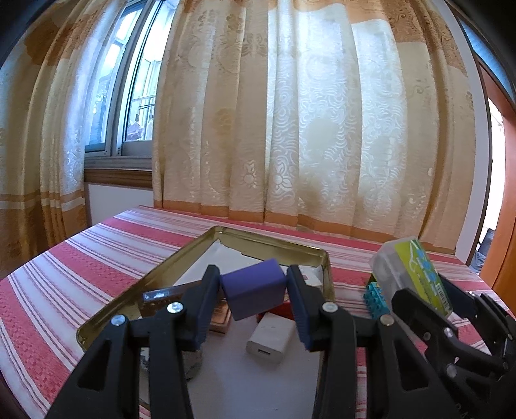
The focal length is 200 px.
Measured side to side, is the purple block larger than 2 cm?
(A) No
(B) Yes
(B) Yes
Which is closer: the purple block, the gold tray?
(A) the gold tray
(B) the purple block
(B) the purple block
